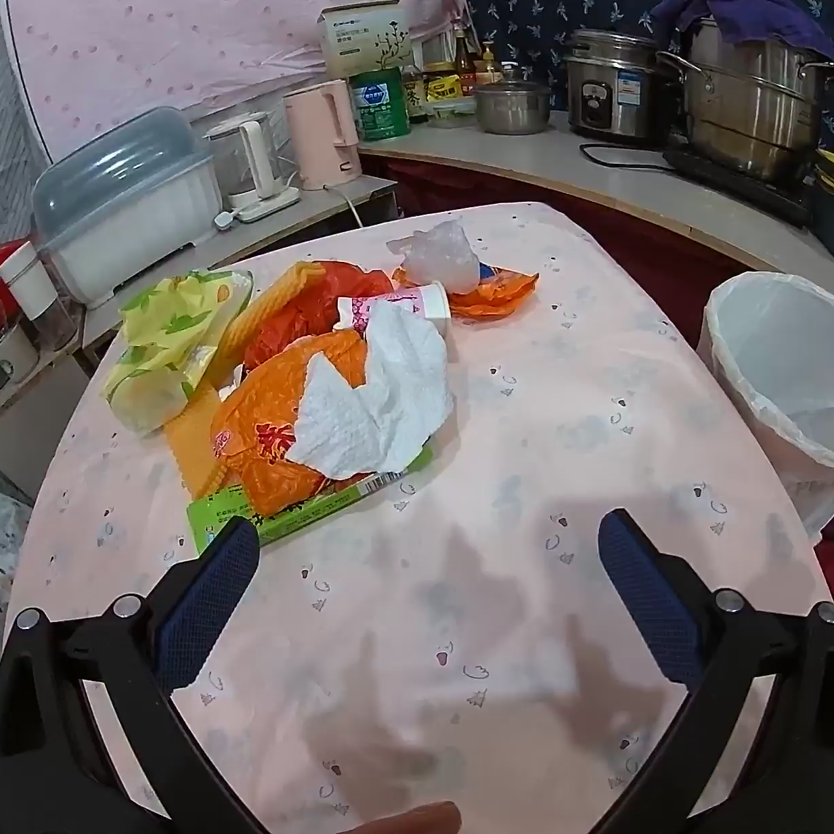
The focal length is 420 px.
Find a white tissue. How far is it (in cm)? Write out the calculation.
Position in the image: (376, 426)
Edge pixels: (307, 367), (440, 425)
Apparent size = √((440 − 307)² + (425 − 367)²) = 145 px
True size ≈ 8.6 cm
Depth = focal length × true size ÷ apparent size = 420 × 8.6 ÷ 145 = 24.9 cm
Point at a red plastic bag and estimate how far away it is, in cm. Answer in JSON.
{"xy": [313, 313], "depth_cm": 32.1}
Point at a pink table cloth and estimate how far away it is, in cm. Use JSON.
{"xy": [444, 640], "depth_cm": 19.1}
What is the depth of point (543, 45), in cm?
87.1
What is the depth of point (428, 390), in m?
0.256
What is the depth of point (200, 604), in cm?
7.2
